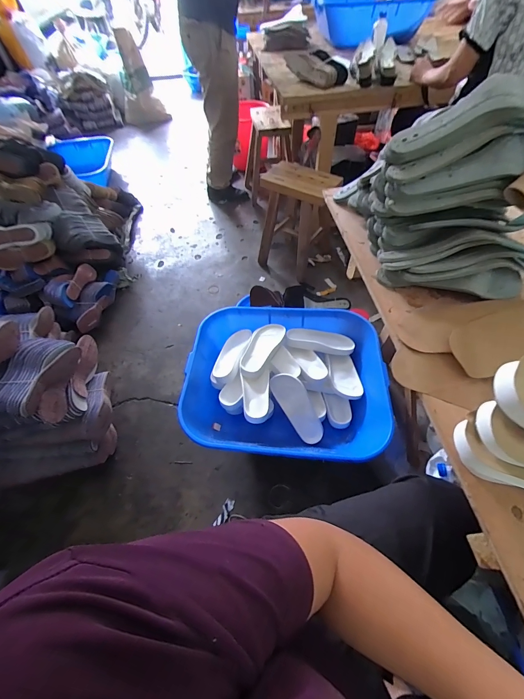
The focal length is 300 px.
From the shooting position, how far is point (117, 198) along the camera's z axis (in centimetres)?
194.2

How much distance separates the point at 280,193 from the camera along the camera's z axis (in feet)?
4.481

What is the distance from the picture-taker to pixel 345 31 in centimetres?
155.3

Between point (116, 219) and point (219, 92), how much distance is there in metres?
0.888

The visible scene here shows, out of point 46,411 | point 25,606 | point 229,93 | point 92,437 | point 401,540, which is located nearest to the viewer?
point 25,606

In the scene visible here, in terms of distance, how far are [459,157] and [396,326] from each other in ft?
0.928

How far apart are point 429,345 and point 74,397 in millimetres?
952

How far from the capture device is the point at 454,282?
1.774ft

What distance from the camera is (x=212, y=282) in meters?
1.640

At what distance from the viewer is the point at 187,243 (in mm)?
1845

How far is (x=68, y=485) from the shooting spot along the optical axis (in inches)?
42.40

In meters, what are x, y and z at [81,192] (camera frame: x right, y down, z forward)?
(-0.997, -0.870, 1.657)

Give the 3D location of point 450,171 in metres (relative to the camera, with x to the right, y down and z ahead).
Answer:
(0.310, -0.292, 0.492)

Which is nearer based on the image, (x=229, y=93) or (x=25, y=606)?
(x=25, y=606)

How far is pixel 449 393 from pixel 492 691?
1.028 ft

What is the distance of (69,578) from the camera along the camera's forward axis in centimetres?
15.1

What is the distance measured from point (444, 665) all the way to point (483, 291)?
1.702ft

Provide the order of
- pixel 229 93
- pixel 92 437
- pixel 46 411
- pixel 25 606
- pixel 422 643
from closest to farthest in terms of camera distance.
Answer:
pixel 25 606 → pixel 422 643 → pixel 46 411 → pixel 92 437 → pixel 229 93

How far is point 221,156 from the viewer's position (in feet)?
6.116

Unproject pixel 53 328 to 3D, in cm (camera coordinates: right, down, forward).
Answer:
(-88.0, -8.9, 126.5)

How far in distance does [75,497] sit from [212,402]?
0.731 meters

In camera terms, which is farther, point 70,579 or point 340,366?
point 340,366

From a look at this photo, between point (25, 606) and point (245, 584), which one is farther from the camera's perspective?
point (245, 584)
